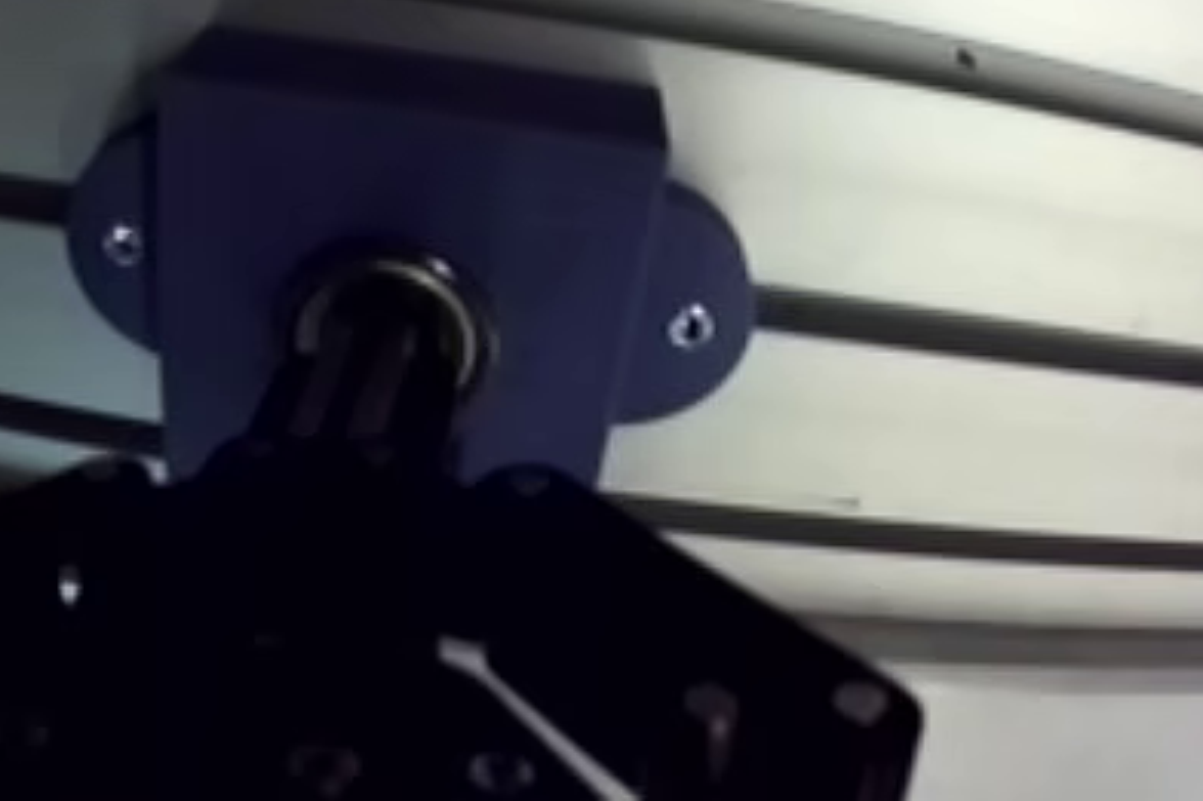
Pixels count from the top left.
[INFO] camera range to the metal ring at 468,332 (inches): 6.8
